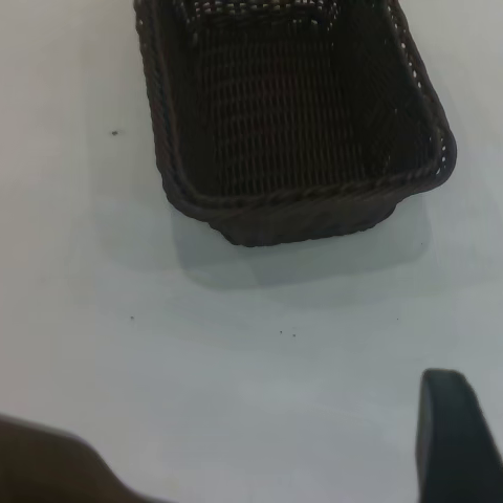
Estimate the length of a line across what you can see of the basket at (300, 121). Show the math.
Actual size ≈ 18.8 cm
Edge pixels: (154, 129), (432, 89)
Size in the image = √((432 - 154)² + (129 - 89)²) = 281 px
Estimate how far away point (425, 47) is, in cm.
61.5
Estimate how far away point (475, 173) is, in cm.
54.4
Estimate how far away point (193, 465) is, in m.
0.405
